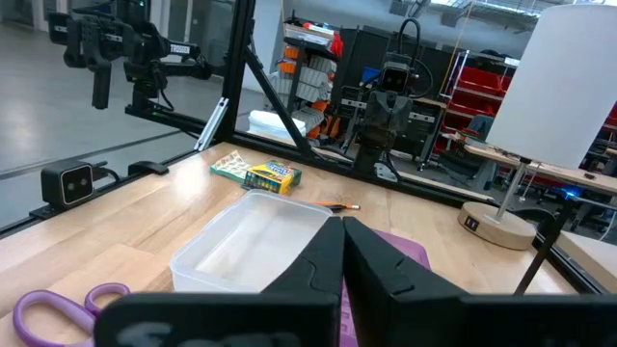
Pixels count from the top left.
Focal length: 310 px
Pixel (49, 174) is 4.8cm above the work surface.
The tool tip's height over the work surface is 18.9cm.
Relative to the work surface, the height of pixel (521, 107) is 24.6cm.
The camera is 24.2cm above the work surface.
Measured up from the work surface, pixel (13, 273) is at 0.0cm.
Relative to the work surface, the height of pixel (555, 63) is 32.2cm.
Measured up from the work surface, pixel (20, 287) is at 0.0cm.
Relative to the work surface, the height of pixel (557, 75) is 30.5cm.
